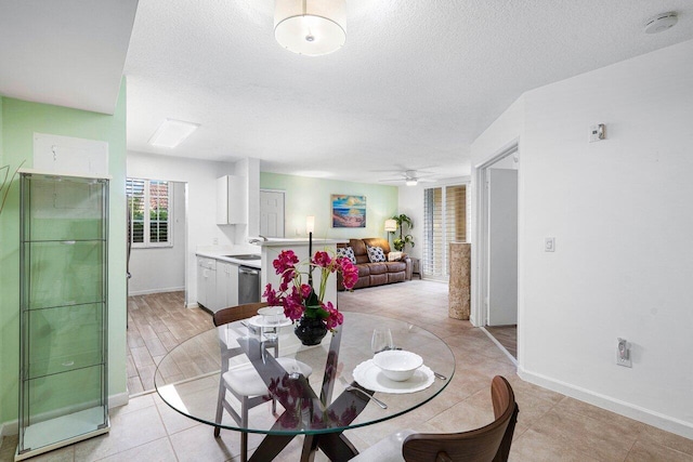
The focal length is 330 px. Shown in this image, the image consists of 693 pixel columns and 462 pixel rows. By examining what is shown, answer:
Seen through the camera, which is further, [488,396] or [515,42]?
[488,396]

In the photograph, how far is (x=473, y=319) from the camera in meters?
4.39

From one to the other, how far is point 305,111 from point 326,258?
81.8 inches

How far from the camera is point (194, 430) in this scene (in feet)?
6.95

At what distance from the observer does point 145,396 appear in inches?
100.0

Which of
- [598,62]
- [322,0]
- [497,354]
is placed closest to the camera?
[322,0]

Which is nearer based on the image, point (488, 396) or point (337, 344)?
point (337, 344)

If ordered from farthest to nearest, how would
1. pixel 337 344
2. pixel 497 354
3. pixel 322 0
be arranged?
pixel 497 354 → pixel 337 344 → pixel 322 0

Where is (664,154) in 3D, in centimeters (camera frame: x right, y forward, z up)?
(206, 216, 50)

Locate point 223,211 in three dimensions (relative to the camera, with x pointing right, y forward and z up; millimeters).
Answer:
(-1994, 5398, 316)

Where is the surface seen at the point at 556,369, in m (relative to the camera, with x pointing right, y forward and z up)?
(1.68, 2.67, -1.11)

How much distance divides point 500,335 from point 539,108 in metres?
2.57

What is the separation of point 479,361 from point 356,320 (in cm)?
159

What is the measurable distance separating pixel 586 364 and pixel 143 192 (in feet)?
23.3

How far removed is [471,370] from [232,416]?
242 cm

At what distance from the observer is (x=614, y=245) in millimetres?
2361

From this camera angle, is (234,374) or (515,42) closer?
(234,374)

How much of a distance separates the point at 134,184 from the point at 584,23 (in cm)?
694

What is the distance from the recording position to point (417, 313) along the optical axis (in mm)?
5027

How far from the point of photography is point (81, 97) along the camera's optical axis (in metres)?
2.10

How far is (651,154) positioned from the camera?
7.23 feet

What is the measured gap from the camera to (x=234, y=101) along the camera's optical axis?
299cm

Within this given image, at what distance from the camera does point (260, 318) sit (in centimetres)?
208
